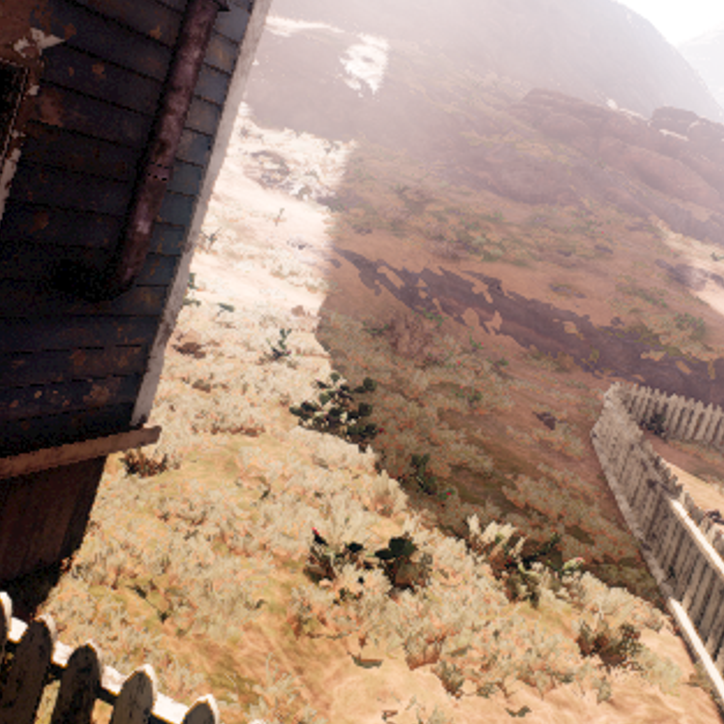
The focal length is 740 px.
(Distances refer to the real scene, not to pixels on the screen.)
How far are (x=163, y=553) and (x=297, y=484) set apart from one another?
7.02 ft

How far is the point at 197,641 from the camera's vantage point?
5.27 m

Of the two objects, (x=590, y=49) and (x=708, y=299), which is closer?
(x=708, y=299)

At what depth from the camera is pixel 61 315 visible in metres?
4.48

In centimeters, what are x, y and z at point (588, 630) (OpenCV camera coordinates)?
(196, 224, 659)

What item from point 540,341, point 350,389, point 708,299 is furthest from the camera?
point 708,299

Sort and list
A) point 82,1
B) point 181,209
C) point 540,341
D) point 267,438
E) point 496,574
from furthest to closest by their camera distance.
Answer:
point 540,341 → point 267,438 → point 496,574 → point 181,209 → point 82,1

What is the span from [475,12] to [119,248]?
214ft

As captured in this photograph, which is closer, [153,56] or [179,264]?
[153,56]

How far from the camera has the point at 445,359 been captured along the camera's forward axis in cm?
1570

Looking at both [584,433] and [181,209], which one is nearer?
[181,209]

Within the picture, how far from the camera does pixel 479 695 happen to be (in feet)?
17.8

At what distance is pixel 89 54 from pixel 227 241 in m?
17.1

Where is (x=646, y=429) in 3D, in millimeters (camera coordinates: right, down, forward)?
(6112, 1361, 15815)

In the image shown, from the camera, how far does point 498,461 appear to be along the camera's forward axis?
10.9 meters

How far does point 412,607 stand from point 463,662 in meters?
0.58

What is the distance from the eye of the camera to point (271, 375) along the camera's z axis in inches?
439

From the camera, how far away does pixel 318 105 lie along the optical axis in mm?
40605

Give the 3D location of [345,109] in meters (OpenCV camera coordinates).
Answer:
(-0.87, -14.49, 40.79)

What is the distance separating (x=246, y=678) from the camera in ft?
16.6

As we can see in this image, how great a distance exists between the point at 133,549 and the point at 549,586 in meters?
3.82

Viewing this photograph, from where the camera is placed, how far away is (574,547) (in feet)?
27.7

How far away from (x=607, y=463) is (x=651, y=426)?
3982 millimetres
